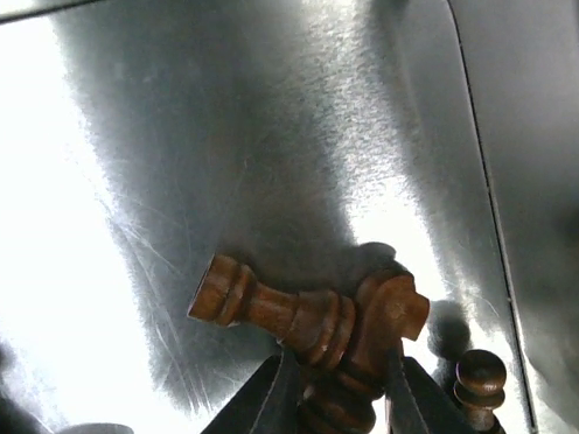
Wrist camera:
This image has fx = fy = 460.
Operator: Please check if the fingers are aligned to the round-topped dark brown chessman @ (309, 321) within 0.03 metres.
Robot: yes
